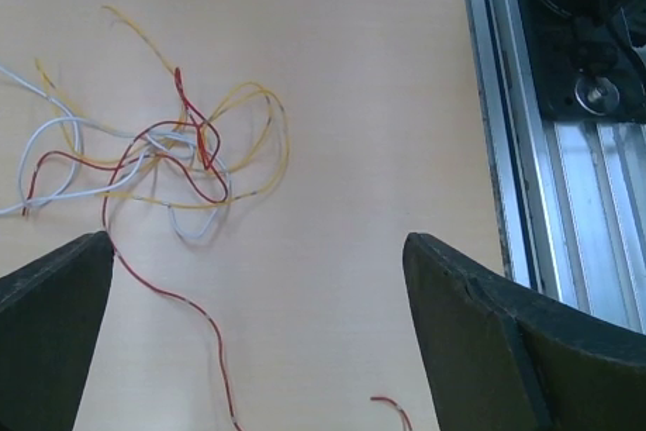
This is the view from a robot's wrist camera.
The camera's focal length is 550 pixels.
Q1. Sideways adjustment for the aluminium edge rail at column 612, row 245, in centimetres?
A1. Should be 20.8 centimetres right.

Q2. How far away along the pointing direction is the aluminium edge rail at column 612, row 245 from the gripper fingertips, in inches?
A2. Close to 3.8 inches.

